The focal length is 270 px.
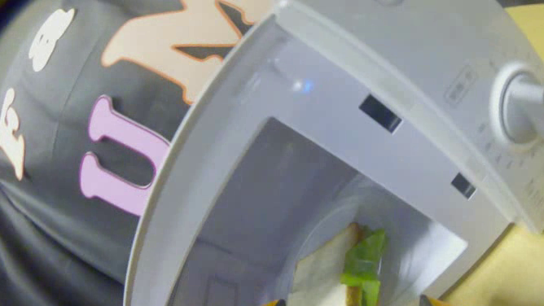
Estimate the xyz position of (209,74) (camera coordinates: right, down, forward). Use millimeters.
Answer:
(-143, -193, 536)

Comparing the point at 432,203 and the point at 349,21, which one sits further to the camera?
the point at 432,203

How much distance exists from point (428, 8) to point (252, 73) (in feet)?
0.279

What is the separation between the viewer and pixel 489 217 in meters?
0.145

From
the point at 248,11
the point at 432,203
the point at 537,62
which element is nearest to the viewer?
the point at 537,62

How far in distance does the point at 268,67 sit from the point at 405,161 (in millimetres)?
96

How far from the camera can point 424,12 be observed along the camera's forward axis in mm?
81

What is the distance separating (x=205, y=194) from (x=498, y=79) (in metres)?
0.164

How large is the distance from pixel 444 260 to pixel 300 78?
194mm

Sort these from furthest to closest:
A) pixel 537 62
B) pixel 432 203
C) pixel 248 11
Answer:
pixel 248 11 → pixel 432 203 → pixel 537 62

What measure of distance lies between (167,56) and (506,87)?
0.597m

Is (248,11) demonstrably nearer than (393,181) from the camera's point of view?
No

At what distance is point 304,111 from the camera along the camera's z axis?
0.414 feet

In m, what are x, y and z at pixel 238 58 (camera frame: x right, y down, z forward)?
(-0.018, -0.051, 0.116)

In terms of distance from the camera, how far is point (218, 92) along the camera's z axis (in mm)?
121

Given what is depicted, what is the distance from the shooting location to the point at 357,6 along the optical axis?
83 millimetres

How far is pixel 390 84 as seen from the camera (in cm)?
10.2

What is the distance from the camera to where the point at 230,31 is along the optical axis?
516 millimetres

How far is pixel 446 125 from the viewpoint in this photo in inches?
3.87

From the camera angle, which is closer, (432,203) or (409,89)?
(409,89)

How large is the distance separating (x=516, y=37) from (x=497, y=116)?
0.054 metres

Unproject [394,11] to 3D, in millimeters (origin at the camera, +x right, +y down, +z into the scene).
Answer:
(42, -67, 82)

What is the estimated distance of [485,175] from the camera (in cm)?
11.0
